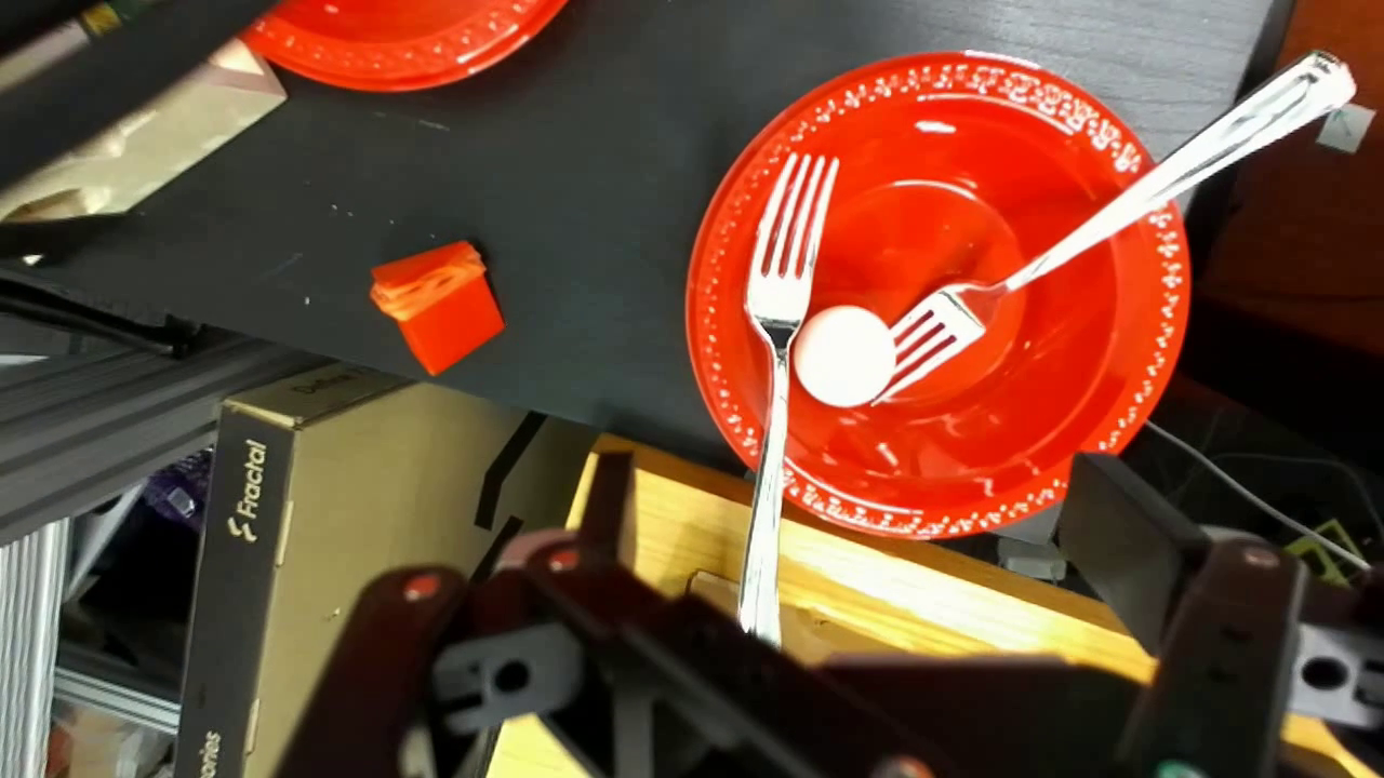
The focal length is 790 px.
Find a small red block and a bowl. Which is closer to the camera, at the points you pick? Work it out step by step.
Small red block: at (449, 318), depth ~ 31.9 cm
Bowl: at (1174, 259), depth ~ 27.3 cm
Compare the depths: 27.3 < 31.9
Answer: bowl
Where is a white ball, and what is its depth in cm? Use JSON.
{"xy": [844, 357], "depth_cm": 31.3}
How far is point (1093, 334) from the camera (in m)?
0.303
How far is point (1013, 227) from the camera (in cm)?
31.3
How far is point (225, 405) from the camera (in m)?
0.446
